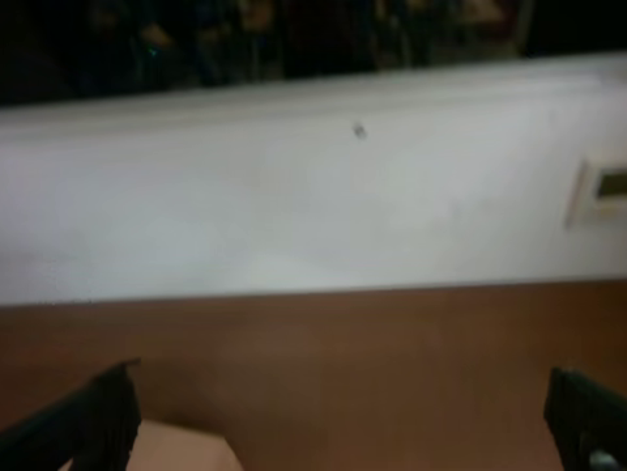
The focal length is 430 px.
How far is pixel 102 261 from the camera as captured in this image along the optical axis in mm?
839

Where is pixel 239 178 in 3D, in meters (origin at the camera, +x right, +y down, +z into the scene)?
(-0.118, -0.092, 0.698)

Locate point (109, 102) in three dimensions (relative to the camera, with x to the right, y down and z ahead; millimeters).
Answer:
(-313, -204, 675)

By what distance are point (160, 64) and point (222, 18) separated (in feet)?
0.40

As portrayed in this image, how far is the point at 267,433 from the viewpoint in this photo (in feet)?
2.06

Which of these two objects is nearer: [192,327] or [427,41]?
[427,41]

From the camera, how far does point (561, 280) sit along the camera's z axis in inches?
30.21

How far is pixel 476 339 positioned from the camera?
697 millimetres

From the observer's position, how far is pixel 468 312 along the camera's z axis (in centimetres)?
74.3

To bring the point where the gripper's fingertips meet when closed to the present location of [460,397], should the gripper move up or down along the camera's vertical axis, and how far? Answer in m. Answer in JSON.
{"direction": "down", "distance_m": 0.210}

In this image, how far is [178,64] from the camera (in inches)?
25.19

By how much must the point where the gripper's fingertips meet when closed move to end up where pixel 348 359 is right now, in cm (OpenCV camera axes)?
(5.2, 17.2, 61.2)

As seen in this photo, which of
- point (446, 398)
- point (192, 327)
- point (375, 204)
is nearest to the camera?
point (446, 398)

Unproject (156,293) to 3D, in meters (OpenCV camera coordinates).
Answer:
(-0.317, 0.118, 0.887)

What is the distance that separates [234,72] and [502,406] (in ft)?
2.07

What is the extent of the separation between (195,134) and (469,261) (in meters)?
0.52

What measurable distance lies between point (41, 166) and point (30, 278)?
0.941 feet

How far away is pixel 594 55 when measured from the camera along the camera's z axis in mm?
555

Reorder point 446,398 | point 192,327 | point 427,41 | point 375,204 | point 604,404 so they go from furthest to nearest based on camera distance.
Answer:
1. point 192,327
2. point 375,204
3. point 446,398
4. point 427,41
5. point 604,404

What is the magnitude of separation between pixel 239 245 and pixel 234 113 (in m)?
0.25

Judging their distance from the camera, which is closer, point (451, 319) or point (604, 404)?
point (604, 404)

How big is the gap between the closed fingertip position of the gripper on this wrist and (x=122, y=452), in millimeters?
48

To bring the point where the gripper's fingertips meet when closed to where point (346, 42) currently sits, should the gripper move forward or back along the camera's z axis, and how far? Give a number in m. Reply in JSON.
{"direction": "forward", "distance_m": 0.499}

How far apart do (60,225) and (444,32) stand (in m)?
0.72

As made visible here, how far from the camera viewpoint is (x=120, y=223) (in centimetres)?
77.6

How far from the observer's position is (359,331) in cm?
74.6

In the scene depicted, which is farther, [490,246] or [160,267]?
[160,267]
